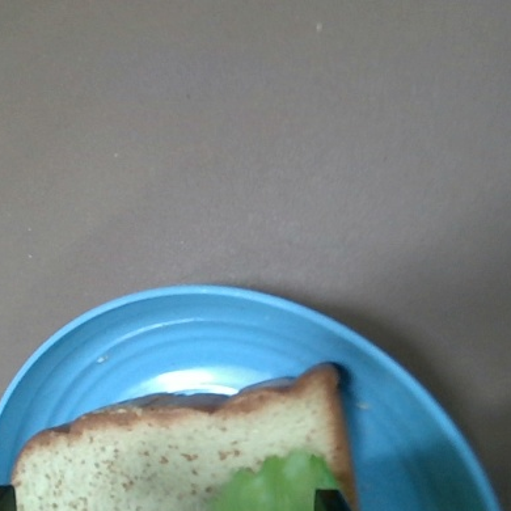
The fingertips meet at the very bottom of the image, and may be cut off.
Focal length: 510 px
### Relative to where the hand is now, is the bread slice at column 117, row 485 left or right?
left

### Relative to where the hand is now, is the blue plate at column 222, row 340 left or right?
right

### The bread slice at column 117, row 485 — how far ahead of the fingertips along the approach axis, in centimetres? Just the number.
2.7

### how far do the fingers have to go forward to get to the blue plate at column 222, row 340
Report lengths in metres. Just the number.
0.027

